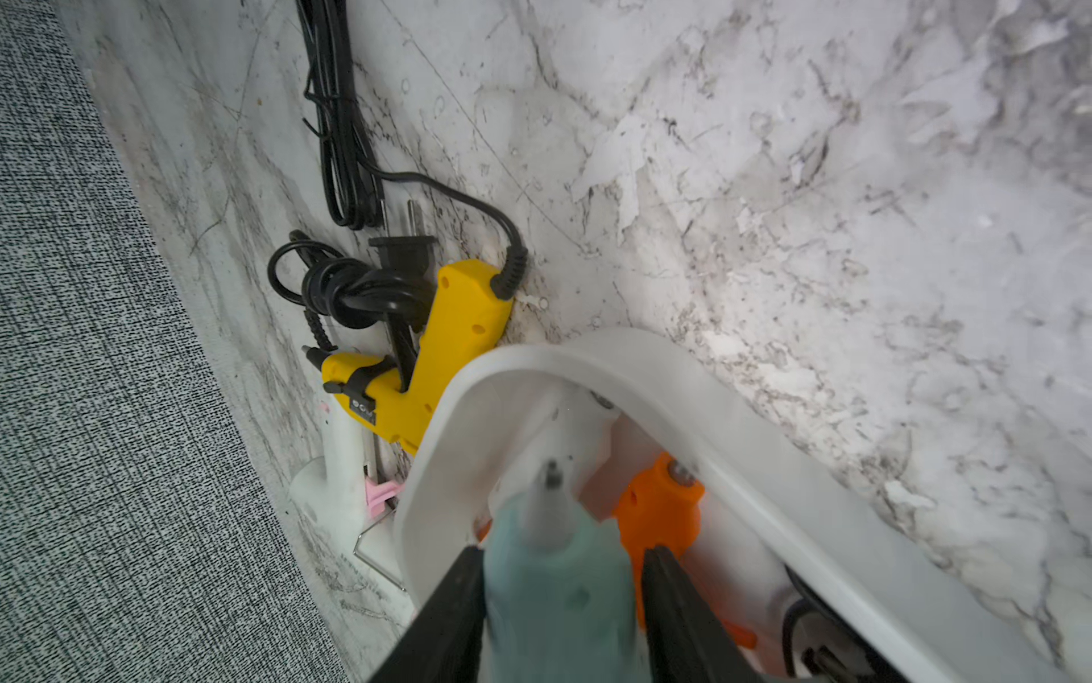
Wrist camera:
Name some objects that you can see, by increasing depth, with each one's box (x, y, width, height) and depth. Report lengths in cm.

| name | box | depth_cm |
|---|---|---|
| yellow glue gun | [305, 259, 207, 196] | 15.6 |
| black cable | [297, 0, 231, 301] | 18.3 |
| black cable | [267, 231, 168, 160] | 18.4 |

